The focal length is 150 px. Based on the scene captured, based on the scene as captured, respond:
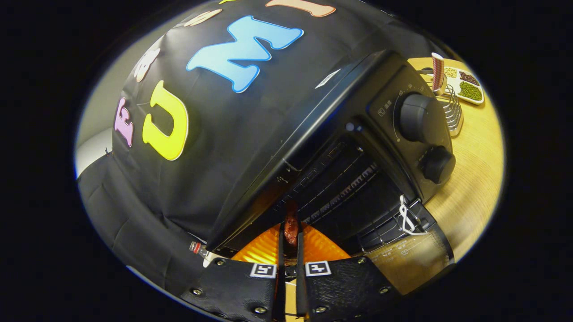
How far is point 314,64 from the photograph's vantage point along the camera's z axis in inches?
12.29

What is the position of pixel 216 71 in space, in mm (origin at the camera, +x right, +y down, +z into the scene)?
(-224, -329, 317)

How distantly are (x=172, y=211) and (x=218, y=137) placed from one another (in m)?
0.607

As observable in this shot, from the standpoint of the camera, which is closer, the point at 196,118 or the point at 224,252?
the point at 224,252

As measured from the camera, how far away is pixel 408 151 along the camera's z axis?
0.079m

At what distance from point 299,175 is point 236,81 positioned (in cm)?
41.8

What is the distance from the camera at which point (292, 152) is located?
75mm

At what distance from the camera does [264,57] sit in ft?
0.998

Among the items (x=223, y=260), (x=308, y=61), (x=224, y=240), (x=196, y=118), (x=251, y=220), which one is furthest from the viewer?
(x=196, y=118)

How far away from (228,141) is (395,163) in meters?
0.448

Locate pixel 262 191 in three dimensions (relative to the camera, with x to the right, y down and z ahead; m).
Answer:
(-0.016, 0.019, 0.088)

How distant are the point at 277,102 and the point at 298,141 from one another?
35.6 cm

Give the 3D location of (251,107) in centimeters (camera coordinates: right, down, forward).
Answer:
(-10.7, -18.9, 38.2)

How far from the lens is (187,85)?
32.9 centimetres

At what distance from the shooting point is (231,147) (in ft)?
1.453

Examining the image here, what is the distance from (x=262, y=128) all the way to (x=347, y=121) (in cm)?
37.3

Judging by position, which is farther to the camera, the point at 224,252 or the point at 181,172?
the point at 181,172

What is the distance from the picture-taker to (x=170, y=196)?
0.532 metres

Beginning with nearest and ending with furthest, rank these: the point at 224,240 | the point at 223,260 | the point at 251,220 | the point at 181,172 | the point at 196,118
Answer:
the point at 223,260 → the point at 251,220 → the point at 224,240 → the point at 196,118 → the point at 181,172

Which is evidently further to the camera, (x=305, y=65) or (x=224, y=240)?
(x=305, y=65)

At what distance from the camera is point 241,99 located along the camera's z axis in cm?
36.9

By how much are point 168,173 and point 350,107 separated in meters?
0.720

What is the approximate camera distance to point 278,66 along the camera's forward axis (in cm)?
32.0
